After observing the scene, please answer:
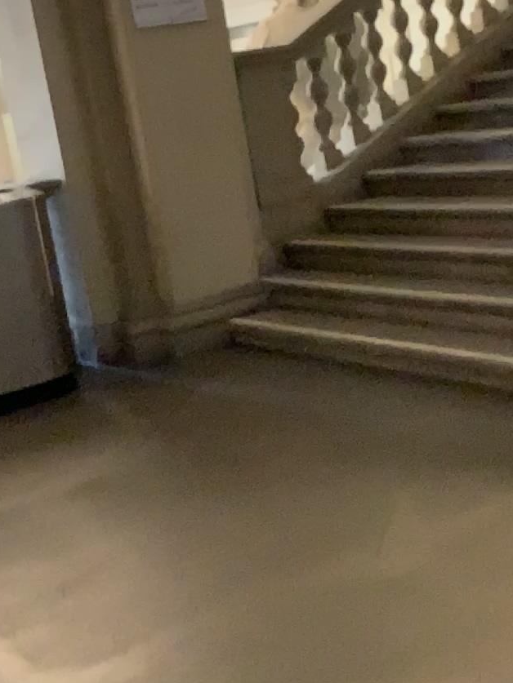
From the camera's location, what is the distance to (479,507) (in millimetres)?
3984

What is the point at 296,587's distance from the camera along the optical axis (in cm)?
363

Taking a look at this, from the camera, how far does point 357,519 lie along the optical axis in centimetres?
406

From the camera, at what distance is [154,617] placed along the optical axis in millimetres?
3605

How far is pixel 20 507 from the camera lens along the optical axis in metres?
4.74
